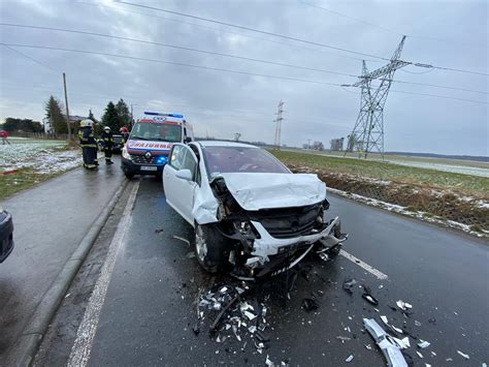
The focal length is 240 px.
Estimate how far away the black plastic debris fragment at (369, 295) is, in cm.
285.2
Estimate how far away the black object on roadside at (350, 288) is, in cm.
306.3
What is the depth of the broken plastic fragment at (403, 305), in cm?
274.9
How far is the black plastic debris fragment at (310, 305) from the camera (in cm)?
264.8
